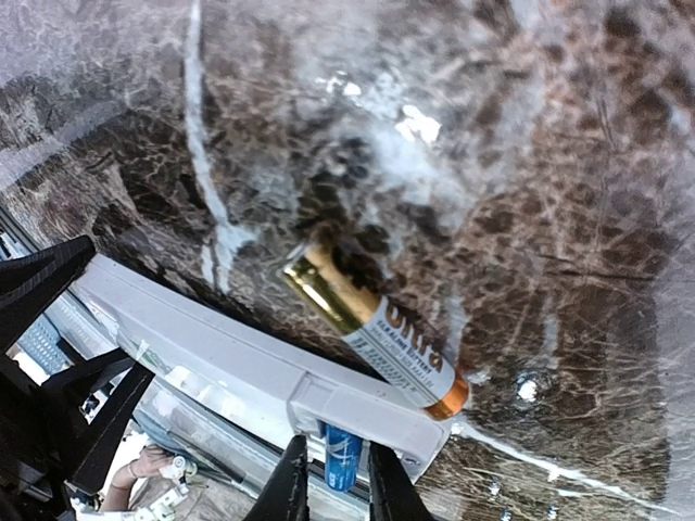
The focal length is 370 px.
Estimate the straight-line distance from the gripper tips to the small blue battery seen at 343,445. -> About 0.9cm
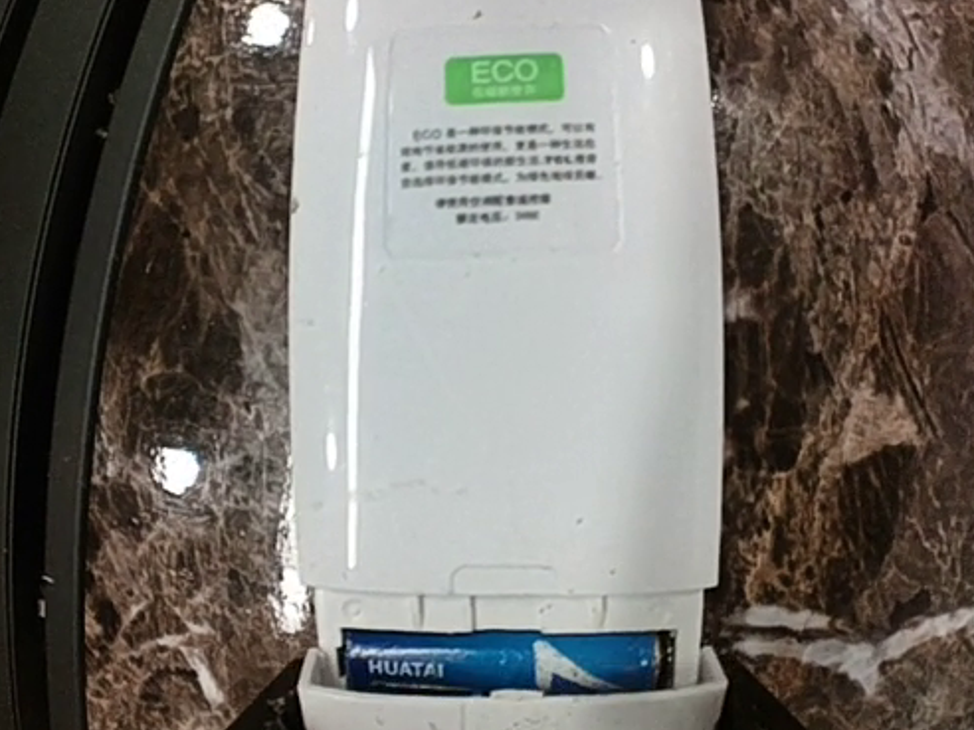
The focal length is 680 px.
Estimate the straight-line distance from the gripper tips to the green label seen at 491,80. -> About 8.7cm
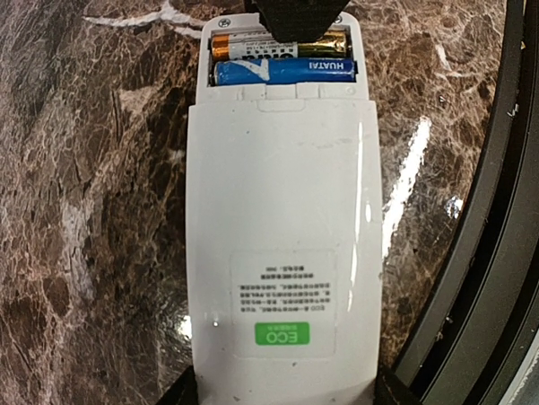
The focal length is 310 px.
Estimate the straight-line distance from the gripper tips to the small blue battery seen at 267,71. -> About 9.7cm
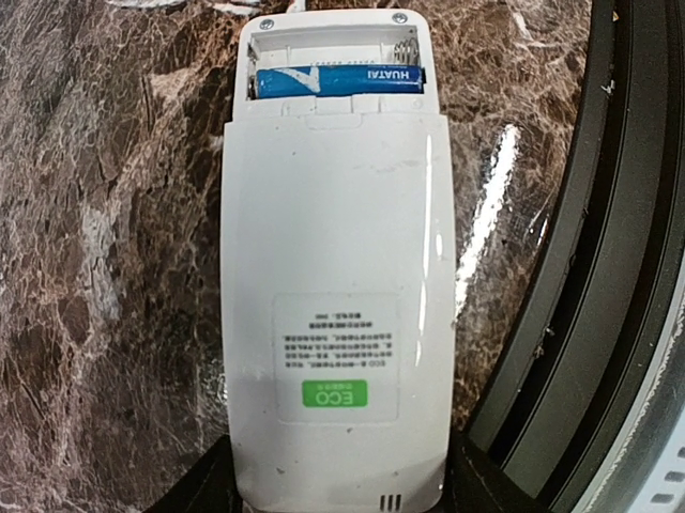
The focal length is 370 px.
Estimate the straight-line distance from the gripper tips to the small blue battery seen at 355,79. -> About 9.8cm
